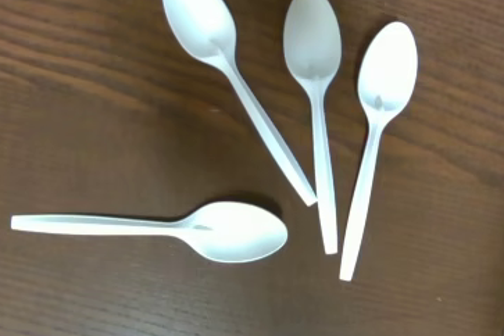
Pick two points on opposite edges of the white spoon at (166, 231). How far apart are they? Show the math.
Real span ≈ 15.2 cm
Edges: (39, 231), (286, 231)
Span in the image = 286 - 39 = 247 px
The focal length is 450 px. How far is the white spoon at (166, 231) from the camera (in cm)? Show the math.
Distance from the camera = focal length × real span / span in the image = 450 × 15.2 / 247 = 27.7 cm
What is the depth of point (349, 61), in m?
0.300
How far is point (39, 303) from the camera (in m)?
0.277
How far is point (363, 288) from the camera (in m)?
0.298
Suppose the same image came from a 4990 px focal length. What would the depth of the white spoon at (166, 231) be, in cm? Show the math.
Distance from the camera = focal length × real span / span in the image = 4990 × 15.2 / 247 = 307.1 cm
